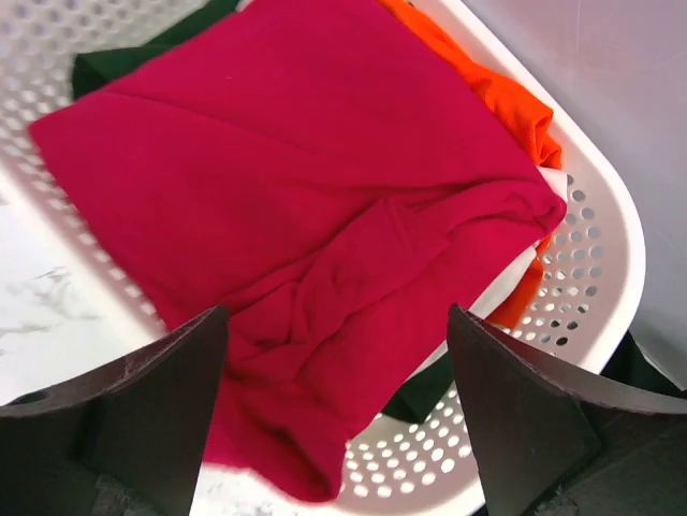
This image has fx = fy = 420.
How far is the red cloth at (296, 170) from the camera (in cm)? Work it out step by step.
True span ≈ 22.9 cm
Opposite edges: (216, 24), (408, 374)
Apparent span = √((408 − 216)² + (374 − 24)²) = 399 px
Distance = focal length × true span ÷ apparent span = 420 × 22.9 ÷ 399 = 24.1 cm
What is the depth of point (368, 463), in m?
0.23
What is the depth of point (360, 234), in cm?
22.5
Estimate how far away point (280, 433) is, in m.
0.19
